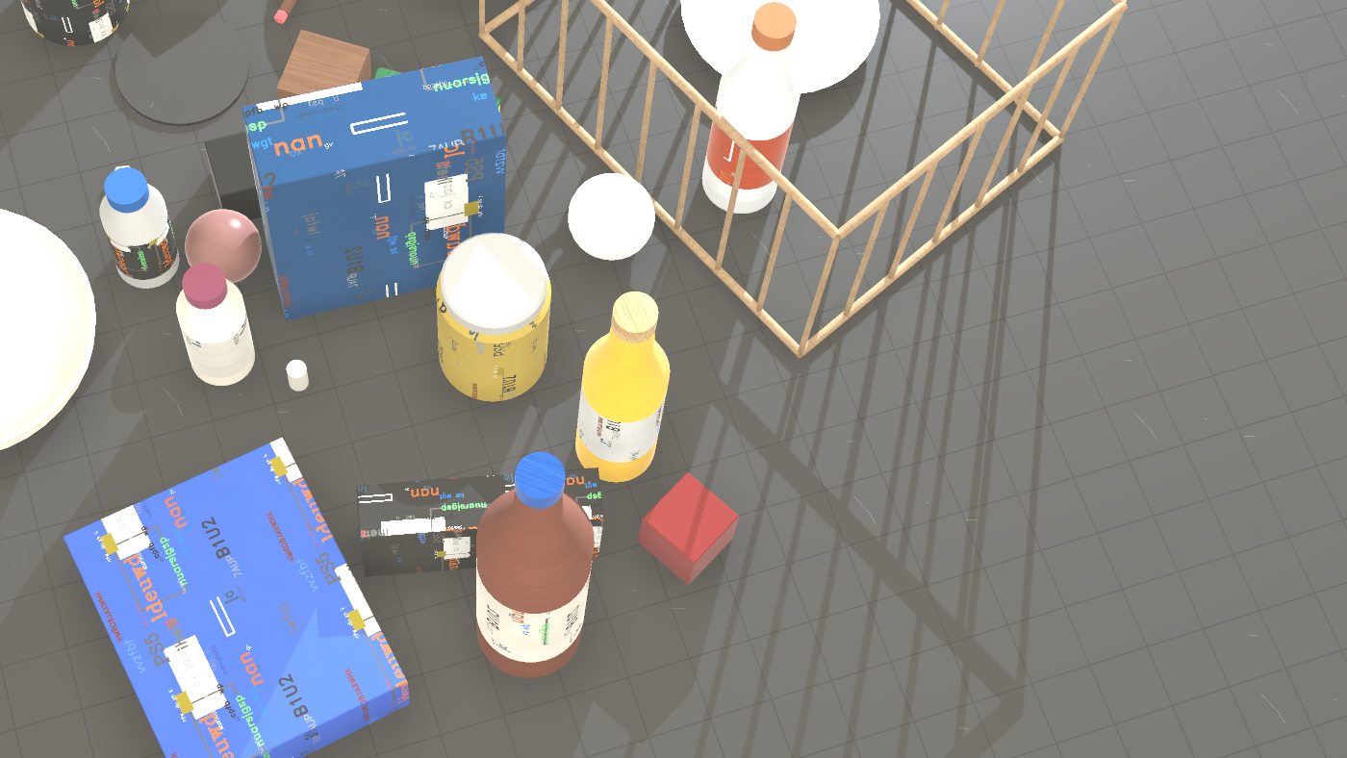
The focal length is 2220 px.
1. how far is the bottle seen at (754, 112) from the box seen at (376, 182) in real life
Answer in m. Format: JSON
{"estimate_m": 0.28}
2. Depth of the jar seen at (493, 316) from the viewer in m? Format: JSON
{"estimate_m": 1.55}
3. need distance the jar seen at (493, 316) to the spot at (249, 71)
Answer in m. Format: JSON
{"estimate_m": 0.36}
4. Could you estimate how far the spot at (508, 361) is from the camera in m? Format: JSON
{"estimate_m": 1.60}
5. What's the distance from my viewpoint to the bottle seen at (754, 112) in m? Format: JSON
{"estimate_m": 1.61}
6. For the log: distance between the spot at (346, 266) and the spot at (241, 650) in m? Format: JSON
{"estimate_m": 0.30}
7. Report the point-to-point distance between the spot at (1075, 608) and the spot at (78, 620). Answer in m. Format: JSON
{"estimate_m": 0.72}
